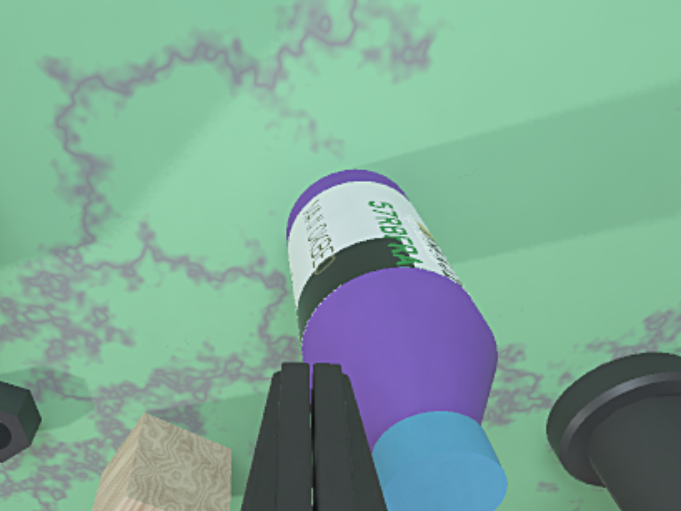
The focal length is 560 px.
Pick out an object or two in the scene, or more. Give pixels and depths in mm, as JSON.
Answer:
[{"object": "cube", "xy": [160, 503], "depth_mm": 255}, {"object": "bottle", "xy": [398, 347], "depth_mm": 150}]

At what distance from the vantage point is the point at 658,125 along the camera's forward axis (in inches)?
10.30

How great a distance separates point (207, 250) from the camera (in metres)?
0.26

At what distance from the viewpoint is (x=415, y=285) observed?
6.41 inches

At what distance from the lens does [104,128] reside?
22.4cm

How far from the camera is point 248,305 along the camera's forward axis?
0.897 ft

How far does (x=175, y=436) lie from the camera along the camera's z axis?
0.30m

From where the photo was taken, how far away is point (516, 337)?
306 mm
